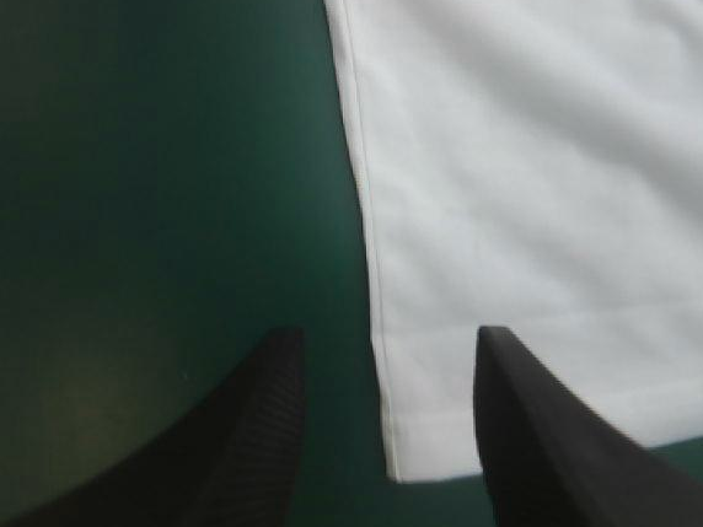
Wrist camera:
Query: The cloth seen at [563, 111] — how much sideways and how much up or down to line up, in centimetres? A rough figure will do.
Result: right by 6 / up by 3
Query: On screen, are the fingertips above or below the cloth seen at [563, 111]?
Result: below
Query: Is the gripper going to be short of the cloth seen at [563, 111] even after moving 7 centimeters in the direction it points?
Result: yes
